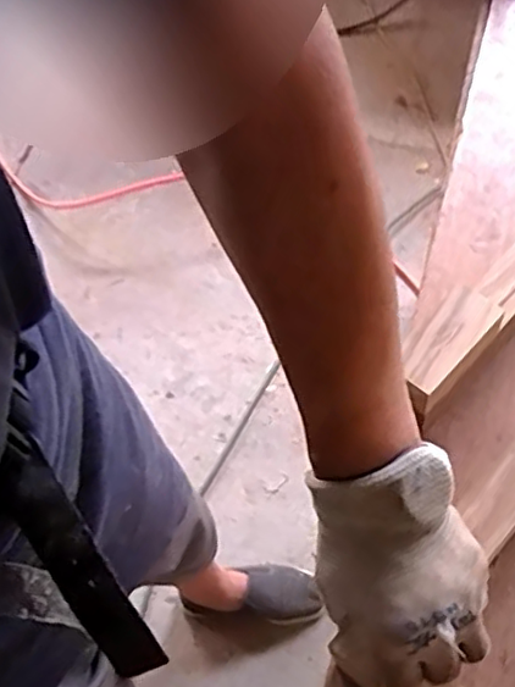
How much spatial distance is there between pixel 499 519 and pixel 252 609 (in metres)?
0.905

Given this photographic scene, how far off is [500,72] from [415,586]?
2.216 ft

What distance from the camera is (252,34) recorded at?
1.097 ft

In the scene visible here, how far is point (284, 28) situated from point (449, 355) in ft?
0.945

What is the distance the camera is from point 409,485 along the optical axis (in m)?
0.378

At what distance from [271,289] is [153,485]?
399 millimetres

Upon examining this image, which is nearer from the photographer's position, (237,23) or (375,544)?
(237,23)

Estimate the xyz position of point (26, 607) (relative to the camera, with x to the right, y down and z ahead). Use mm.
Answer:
(-138, 160, 434)

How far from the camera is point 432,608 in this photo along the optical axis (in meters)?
0.370

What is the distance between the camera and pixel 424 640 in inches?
14.57

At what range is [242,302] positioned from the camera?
6.207 ft

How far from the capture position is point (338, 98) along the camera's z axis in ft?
1.105

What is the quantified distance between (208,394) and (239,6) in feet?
4.473

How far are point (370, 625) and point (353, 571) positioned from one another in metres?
0.032

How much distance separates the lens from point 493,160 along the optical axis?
2.581 ft

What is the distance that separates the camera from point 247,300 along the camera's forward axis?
187.3 cm

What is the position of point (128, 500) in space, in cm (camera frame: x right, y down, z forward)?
(-11.4, 14.4, 65.7)

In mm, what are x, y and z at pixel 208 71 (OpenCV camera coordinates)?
(-17, -111, 351)

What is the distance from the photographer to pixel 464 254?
0.711 metres
